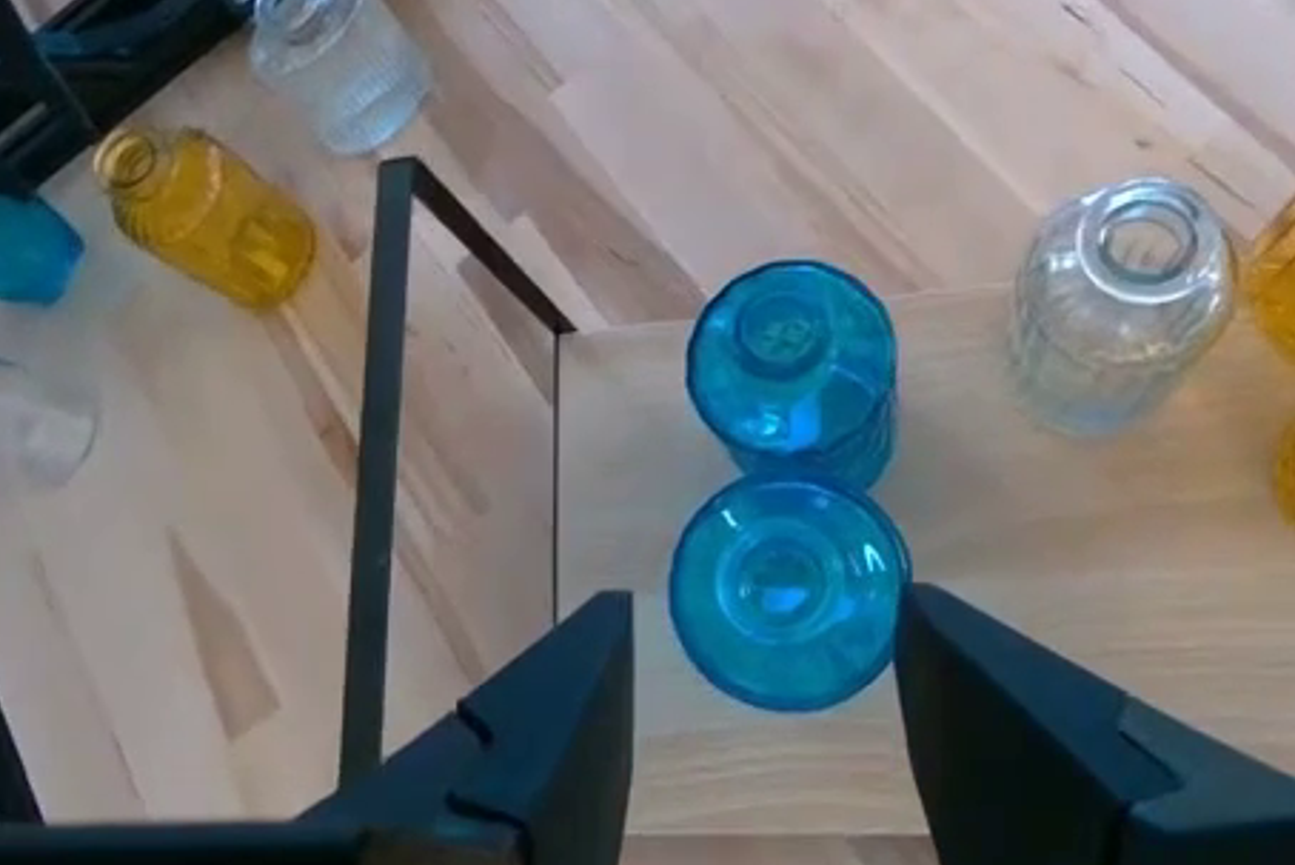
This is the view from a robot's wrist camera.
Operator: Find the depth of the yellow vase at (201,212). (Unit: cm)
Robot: I'd estimate 41.7 cm.
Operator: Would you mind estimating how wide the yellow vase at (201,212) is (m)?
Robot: Close to 0.058 m.
